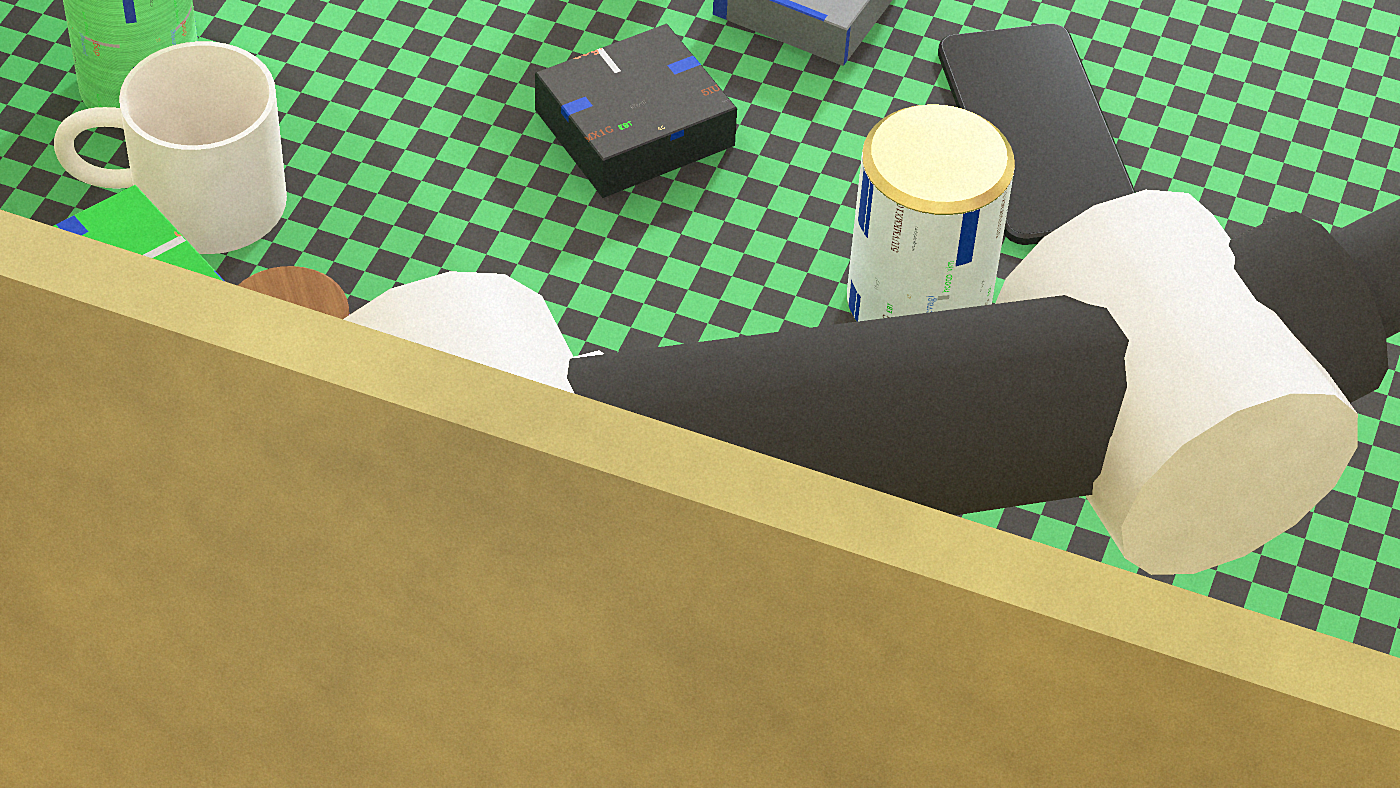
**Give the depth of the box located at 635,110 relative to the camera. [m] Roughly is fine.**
1.5 m

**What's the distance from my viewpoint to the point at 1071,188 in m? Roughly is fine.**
1.5 m

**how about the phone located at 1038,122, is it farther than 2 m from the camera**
No

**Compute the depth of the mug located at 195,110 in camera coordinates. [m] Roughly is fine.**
1.5 m

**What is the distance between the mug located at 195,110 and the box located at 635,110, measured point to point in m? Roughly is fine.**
0.2 m

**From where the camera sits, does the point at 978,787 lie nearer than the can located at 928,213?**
Yes

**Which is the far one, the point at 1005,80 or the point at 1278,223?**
The point at 1005,80

